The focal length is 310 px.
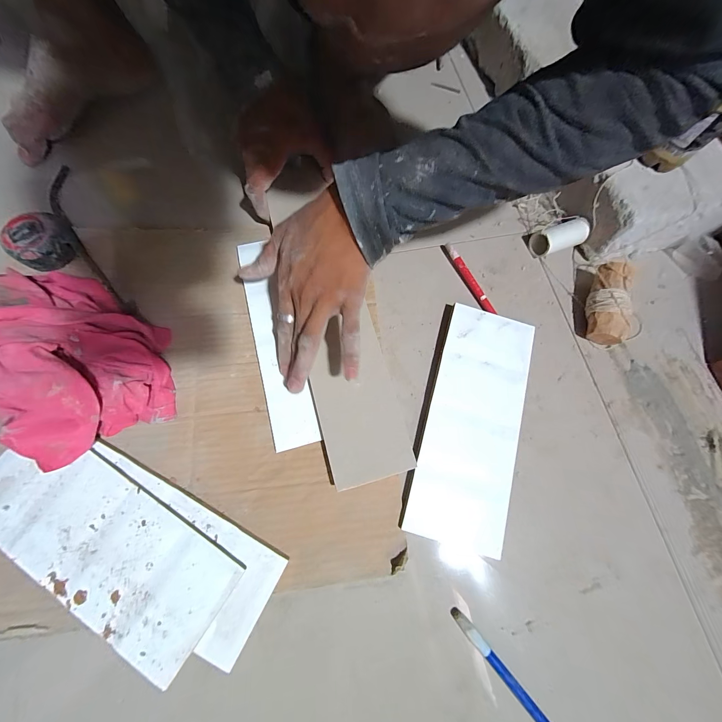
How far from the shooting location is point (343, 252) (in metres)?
0.263

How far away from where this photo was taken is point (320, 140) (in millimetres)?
376

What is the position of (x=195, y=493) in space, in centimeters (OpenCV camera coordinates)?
(-16.3, 13.1, 30.0)

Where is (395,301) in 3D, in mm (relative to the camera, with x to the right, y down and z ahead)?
(42, -73, 379)

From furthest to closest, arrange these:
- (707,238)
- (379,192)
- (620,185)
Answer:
1. (707,238)
2. (620,185)
3. (379,192)

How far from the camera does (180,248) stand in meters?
0.386

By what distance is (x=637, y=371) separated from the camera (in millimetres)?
365

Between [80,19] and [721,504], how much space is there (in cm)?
94.1

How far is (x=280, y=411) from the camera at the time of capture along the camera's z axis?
0.321 m

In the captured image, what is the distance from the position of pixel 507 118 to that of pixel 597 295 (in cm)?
24.5

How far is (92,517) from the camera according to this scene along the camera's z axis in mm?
275

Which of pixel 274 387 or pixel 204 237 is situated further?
pixel 204 237

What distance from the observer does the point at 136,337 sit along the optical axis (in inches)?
12.60

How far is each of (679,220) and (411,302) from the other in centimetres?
32.3

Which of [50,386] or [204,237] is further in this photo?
[204,237]

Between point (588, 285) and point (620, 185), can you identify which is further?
point (588, 285)

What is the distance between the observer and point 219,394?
32.8 centimetres

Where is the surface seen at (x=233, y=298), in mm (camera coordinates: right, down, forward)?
(-153, -75, 365)

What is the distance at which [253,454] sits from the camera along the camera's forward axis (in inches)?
12.25

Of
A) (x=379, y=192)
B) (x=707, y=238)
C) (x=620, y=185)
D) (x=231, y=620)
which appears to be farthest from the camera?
(x=707, y=238)

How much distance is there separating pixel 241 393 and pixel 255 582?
175 millimetres

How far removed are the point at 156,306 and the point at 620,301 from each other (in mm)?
535

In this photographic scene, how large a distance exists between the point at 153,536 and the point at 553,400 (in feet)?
1.399
